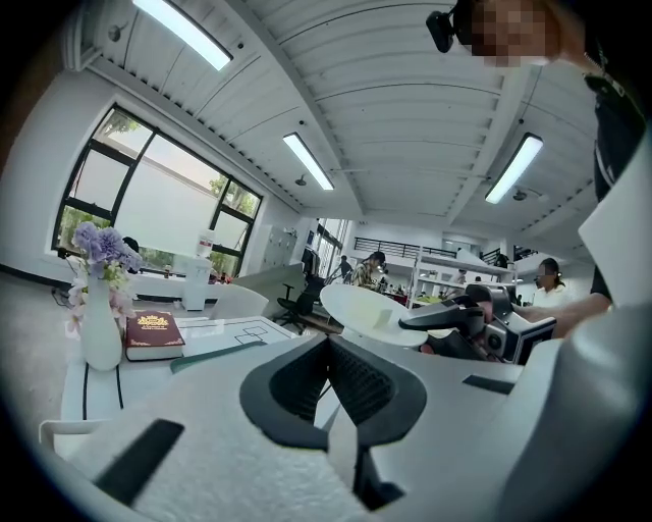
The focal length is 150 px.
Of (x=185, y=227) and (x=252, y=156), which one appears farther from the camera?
(x=252, y=156)

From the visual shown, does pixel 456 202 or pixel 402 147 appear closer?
pixel 402 147

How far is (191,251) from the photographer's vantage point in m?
2.333

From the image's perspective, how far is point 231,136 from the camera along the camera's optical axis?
1.947 metres

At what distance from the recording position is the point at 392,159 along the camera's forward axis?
1905 mm

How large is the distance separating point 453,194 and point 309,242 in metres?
3.907

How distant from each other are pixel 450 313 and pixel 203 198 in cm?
352.4

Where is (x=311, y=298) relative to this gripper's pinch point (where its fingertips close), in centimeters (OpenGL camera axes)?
(-30.2, -66.9, -269.2)

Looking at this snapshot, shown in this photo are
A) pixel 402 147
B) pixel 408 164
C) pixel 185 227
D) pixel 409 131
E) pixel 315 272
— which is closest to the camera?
pixel 409 131

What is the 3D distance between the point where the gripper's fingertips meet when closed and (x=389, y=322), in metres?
0.119

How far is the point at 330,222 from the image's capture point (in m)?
5.021

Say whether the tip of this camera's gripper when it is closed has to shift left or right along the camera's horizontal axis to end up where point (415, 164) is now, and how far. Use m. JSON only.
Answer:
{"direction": "right", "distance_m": 1.265}

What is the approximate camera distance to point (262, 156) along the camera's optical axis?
245.7cm

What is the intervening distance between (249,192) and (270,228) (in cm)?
109.8

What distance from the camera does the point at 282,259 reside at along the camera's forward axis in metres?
3.641

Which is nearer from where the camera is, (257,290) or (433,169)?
(433,169)

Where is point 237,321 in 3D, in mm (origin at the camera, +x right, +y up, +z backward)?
(-432, -303, -659)

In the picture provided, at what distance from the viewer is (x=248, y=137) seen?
1973 millimetres

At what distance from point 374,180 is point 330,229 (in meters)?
2.636

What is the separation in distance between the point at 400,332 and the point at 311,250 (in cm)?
459.4

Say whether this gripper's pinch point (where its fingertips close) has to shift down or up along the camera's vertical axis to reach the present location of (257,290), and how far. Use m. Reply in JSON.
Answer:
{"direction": "down", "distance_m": 0.522}

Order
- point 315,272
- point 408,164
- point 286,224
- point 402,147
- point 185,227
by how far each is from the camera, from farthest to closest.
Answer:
point 315,272, point 286,224, point 185,227, point 408,164, point 402,147

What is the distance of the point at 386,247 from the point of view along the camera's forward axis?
544.9cm

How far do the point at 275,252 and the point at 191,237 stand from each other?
1750 millimetres

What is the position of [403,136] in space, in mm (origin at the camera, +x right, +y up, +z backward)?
(933, 1500, -1465)

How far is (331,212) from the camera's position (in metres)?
3.994

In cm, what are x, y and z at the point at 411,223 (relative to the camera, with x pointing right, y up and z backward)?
(191.2, 81.1, -321.8)
